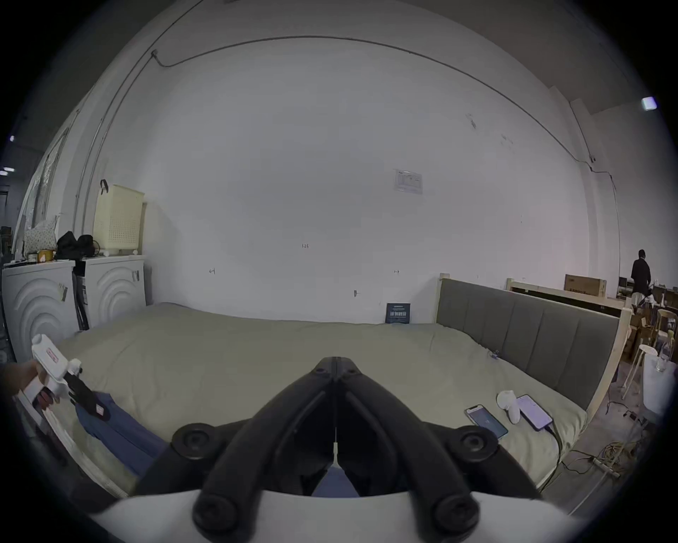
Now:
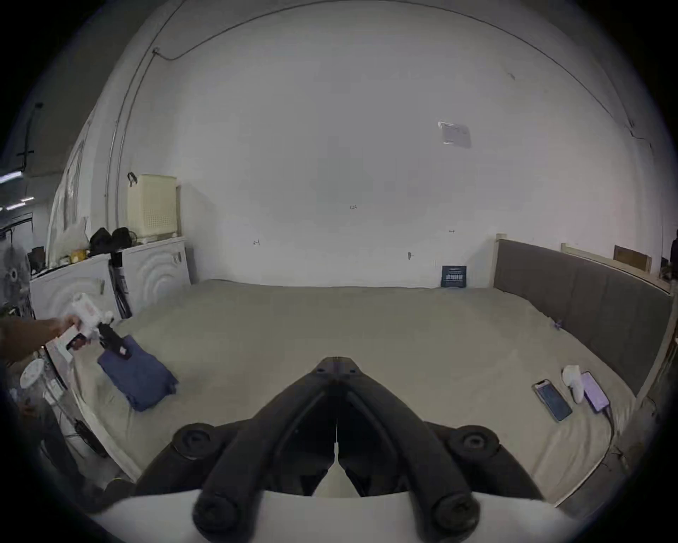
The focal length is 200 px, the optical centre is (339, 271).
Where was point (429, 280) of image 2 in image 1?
[374, 317]
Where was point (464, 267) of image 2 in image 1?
[408, 305]
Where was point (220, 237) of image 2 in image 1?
[178, 261]
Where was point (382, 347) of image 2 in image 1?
hidden
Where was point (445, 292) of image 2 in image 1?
[390, 327]
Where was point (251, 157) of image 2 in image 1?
[216, 187]
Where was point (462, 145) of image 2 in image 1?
[412, 192]
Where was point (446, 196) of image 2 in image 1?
[393, 239]
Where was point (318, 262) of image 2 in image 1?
[268, 295]
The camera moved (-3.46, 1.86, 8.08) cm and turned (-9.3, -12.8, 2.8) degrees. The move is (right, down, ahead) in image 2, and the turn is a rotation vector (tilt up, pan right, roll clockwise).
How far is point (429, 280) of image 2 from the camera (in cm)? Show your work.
Match in image 1: (374, 317)
Lens distortion: small
Without the rotation = (374, 317) rotated by (9.3, 12.8, -2.8) degrees = (423, 283)
Disparity in x = 423 - 429 = -6 px, too small to triangulate
Depth ~ 117.9 cm
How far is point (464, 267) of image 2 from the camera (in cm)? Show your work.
Match in image 1: (408, 305)
Lens distortion: too large to triangulate
Depth ~ 112.9 cm
